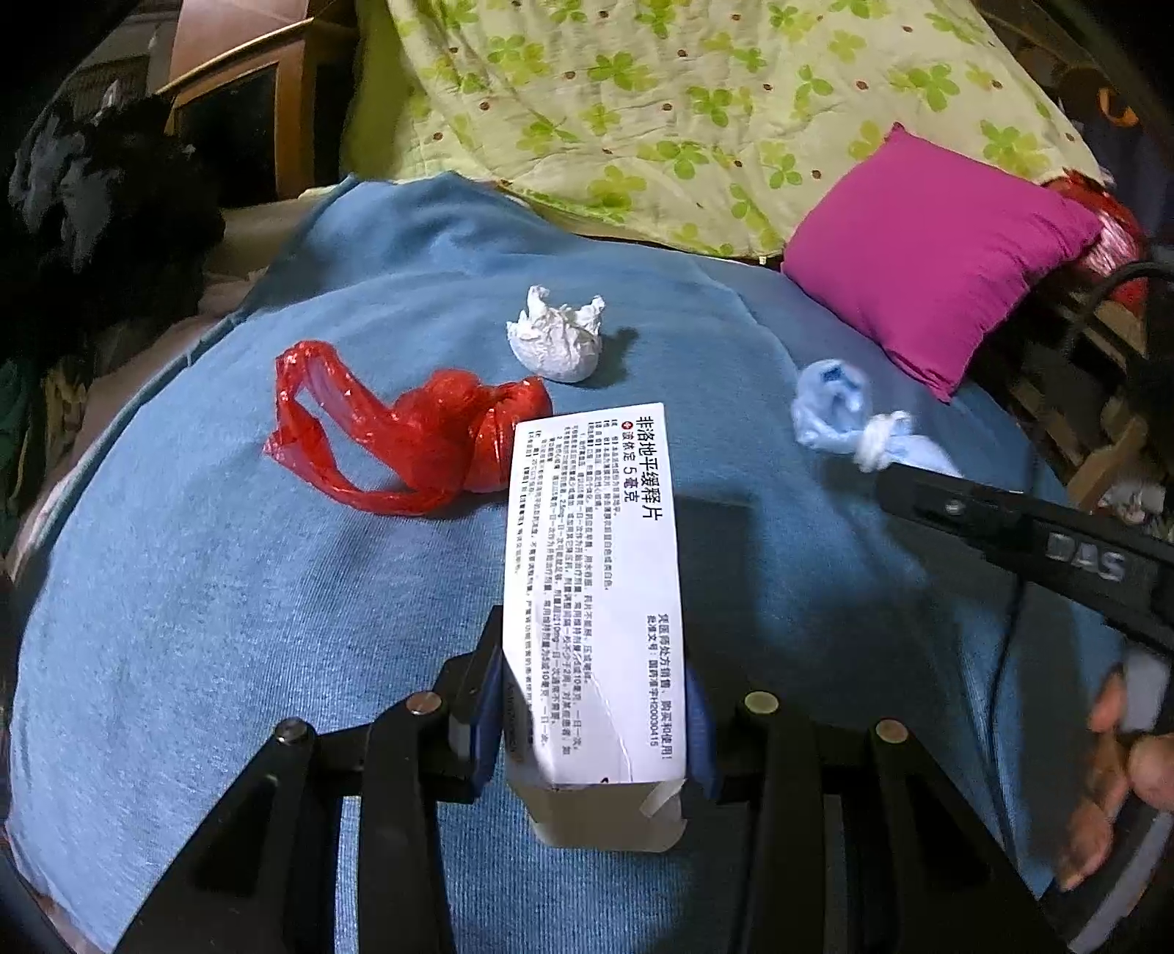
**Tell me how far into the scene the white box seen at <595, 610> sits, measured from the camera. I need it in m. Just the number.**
0.099

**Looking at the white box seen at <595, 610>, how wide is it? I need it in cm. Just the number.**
4.0

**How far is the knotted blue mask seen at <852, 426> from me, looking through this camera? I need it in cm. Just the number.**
14.2

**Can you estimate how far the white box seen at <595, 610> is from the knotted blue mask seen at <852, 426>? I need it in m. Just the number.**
0.116

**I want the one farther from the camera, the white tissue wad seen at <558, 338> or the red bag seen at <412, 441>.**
white tissue wad

